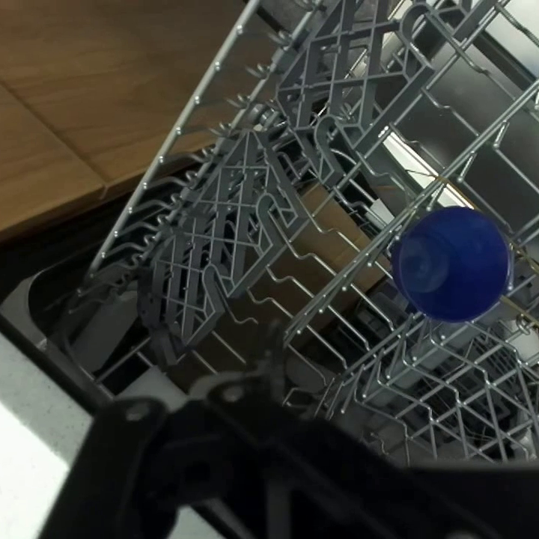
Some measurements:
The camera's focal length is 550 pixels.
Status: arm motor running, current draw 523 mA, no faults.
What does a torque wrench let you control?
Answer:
How tightly a bolt is turned
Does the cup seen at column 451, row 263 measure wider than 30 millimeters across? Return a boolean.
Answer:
True
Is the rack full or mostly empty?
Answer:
The rack is mostly empty.
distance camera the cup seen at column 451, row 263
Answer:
377 millimeters
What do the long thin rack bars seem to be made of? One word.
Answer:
Metal
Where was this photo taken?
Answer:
It looks down into a dishwasher with wire racks.
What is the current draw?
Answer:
523 mA
